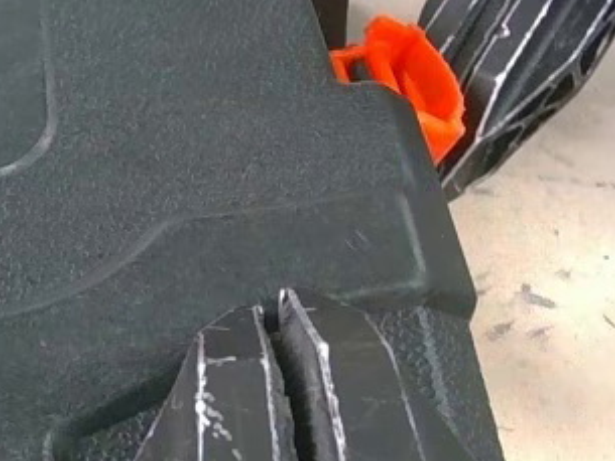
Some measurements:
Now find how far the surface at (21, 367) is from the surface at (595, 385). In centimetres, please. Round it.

about 11 cm

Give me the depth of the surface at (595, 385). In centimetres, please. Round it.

about 15 cm

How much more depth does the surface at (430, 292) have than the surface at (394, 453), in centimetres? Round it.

about 3 cm

